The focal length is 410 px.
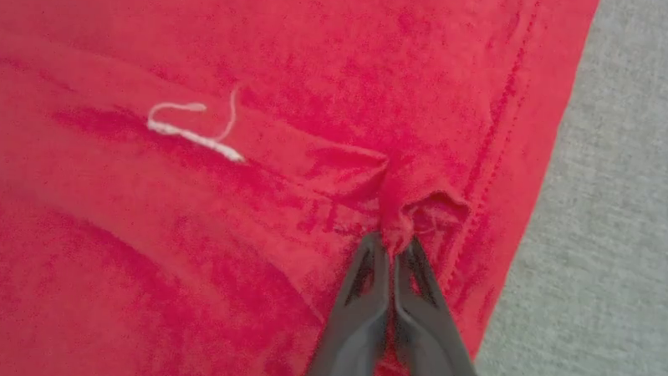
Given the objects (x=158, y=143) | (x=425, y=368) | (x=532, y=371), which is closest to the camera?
(x=425, y=368)

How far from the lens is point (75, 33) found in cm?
12.7

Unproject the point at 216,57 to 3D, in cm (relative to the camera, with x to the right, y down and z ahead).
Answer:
(-3.3, -3.7, 12.3)

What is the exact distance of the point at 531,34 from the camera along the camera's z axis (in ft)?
0.38

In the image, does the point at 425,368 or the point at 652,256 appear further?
the point at 652,256

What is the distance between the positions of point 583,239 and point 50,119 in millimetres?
146

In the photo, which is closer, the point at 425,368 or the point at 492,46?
the point at 425,368

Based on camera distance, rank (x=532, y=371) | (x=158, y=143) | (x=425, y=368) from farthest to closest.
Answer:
1. (x=158, y=143)
2. (x=532, y=371)
3. (x=425, y=368)

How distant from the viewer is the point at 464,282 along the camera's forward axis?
9.8 cm

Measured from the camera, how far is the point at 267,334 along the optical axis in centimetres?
9.9

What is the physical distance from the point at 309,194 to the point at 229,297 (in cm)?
3.2

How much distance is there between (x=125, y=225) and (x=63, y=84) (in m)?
0.04

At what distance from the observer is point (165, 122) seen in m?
0.12

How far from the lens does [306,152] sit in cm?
11.0

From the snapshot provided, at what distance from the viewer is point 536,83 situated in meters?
0.11

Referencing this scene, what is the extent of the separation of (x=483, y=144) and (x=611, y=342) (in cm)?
5.9

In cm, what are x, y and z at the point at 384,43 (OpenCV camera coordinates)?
(1.5, -4.1, 12.0)

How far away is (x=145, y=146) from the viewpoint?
4.54 inches

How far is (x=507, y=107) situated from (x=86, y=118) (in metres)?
0.11

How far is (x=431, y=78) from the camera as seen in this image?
11.5 cm

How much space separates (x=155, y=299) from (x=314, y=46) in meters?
0.08

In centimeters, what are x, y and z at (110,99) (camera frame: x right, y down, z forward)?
(-6.0, -2.4, 11.8)

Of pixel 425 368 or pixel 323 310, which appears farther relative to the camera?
pixel 323 310
